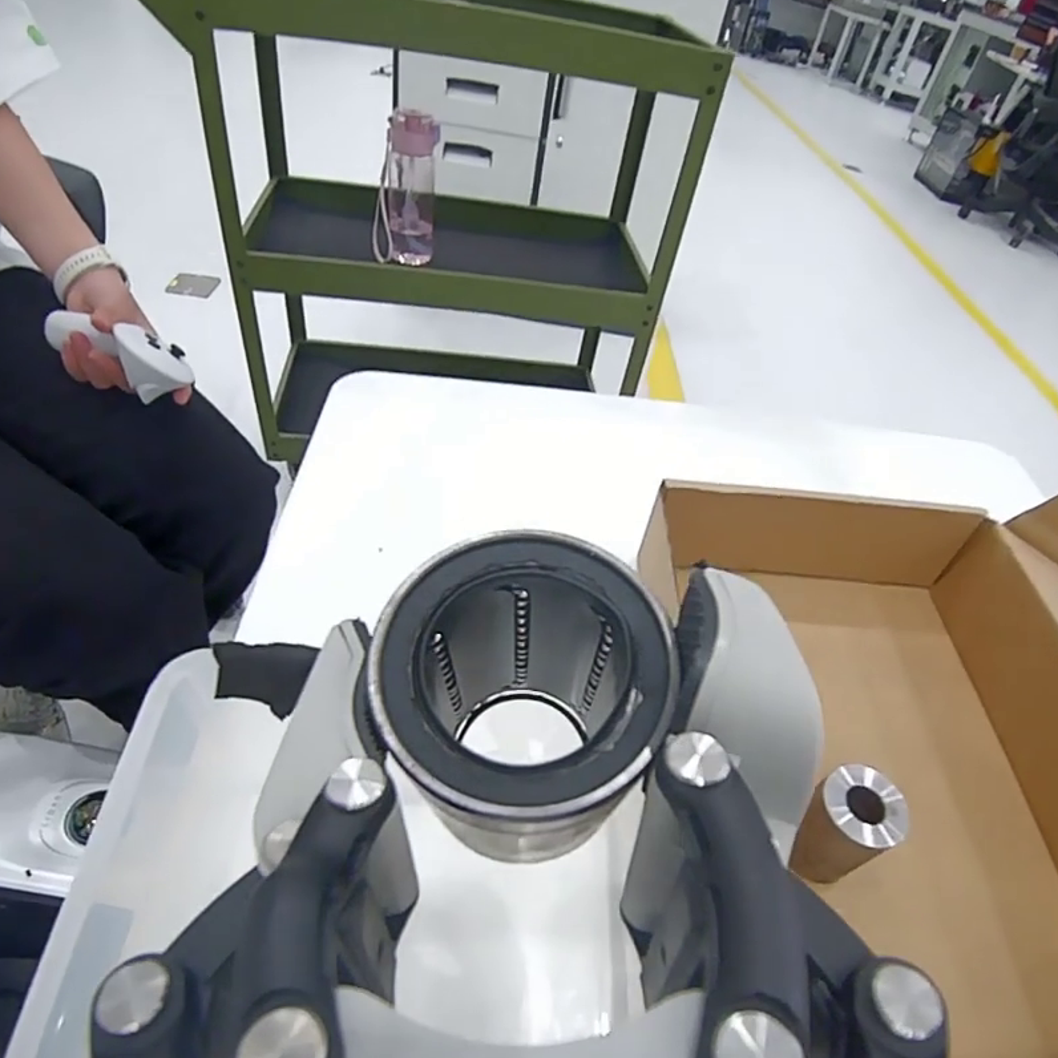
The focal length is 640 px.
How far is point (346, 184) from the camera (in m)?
1.110
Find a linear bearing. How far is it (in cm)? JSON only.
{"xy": [516, 808], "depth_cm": 9.7}
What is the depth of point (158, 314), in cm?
159.9
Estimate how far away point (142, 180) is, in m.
2.087
